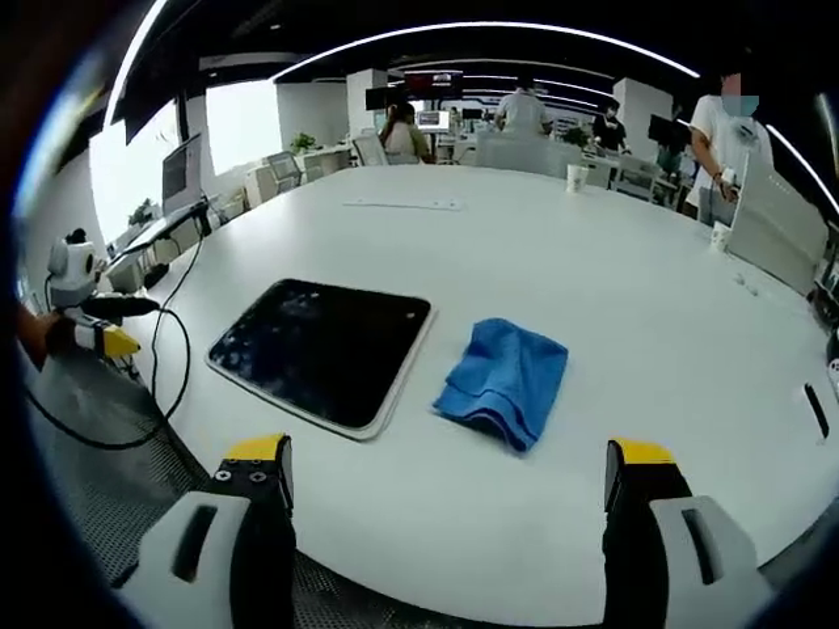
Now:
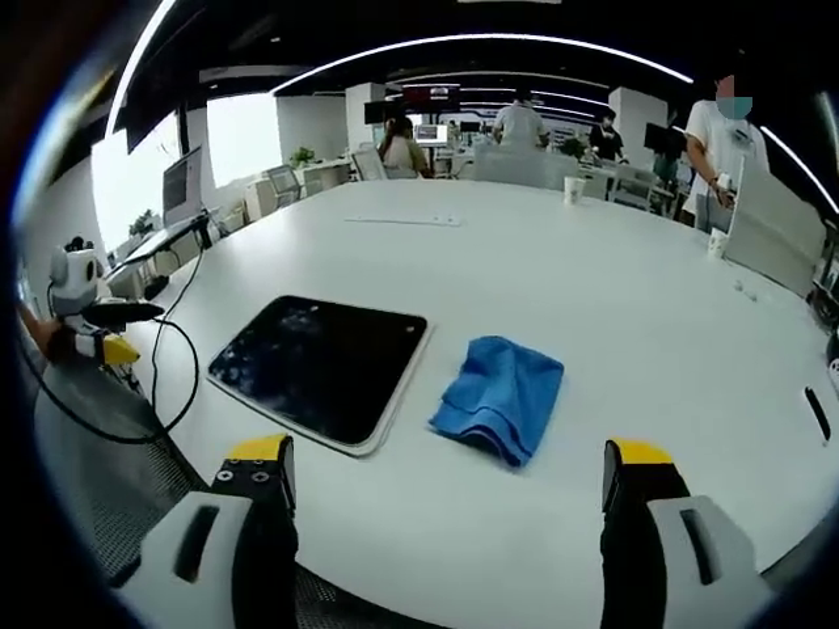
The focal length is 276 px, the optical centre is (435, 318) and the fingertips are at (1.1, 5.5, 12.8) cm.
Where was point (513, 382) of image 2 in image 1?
[518, 365]
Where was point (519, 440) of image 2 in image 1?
[524, 424]
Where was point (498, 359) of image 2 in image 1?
[503, 342]
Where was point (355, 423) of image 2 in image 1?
[357, 407]
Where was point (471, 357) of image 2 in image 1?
[475, 339]
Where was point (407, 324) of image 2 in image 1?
[408, 309]
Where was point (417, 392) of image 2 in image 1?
[420, 375]
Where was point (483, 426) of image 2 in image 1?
[488, 409]
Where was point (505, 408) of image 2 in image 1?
[510, 391]
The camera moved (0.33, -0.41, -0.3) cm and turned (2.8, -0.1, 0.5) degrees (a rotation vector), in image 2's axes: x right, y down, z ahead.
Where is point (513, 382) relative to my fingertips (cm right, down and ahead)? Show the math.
Same point in image 1: (518, 365)
Lens distortion: small
Without the rotation = (518, 365) rotated by (-2.8, 0.1, -0.5) degrees = (520, 378)
Parallax in x = 520 - 513 = 7 px, too small to triangulate
Depth ≈ 19.9 cm
Right of the camera ≈ 5.9 cm
Down from the camera ≈ 4.8 cm
From the fingertips = (right, down, depth) - fingertips = (5.9, 4.8, 19.9) - (1.1, 5.5, 12.8) = (4.8, -0.7, 7.1) cm
Between the fingers? no
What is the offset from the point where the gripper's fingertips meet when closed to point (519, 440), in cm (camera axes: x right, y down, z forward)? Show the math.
Same point in image 1: (524, 424)
Lens distortion: small
Without the rotation = (524, 424) rotated by (-2.8, 0.1, -0.5) degrees = (527, 439)
Parallax in x = 527 - 519 = 8 px, too small to triangulate
Depth ≈ 16.6 cm
Right of the camera ≈ 5.7 cm
Down from the camera ≈ 8.2 cm
From the fingertips = (right, down, depth) - fingertips = (5.7, 8.2, 16.6) - (1.1, 5.5, 12.8) = (4.6, 2.7, 3.8) cm
Between the fingers? no
